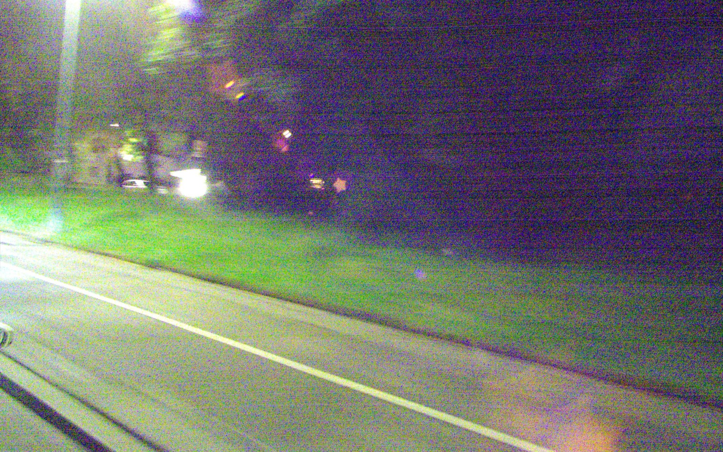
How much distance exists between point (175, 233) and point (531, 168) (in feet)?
28.8

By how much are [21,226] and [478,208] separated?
14.5 metres

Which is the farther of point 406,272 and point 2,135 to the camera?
point 2,135

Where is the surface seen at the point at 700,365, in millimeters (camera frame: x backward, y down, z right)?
(-4003, 1346, 3632)

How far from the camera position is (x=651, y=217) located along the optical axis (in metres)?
14.7

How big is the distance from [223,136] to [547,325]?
1309cm

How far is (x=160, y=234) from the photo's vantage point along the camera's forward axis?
363 inches

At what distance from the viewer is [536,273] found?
6381mm

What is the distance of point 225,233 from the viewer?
30.4 feet

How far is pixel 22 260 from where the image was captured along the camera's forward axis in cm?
728

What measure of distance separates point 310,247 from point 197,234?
3.14 m

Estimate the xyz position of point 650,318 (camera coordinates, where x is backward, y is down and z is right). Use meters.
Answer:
(-4.82, 1.02, 3.72)

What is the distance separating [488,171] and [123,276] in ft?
26.5

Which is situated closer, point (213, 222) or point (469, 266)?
point (469, 266)

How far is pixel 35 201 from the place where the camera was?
13.3 meters

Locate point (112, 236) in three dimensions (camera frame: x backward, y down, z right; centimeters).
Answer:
(-911, 1, -614)

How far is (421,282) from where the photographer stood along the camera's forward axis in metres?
6.17

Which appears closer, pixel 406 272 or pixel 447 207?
pixel 406 272

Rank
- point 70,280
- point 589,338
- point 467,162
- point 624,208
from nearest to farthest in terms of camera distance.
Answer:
1. point 589,338
2. point 70,280
3. point 467,162
4. point 624,208

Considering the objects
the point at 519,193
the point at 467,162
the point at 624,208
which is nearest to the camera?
the point at 467,162

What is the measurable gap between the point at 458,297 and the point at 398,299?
0.92m

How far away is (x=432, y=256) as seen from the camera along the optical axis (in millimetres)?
7650

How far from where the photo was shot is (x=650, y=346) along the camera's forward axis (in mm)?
4335
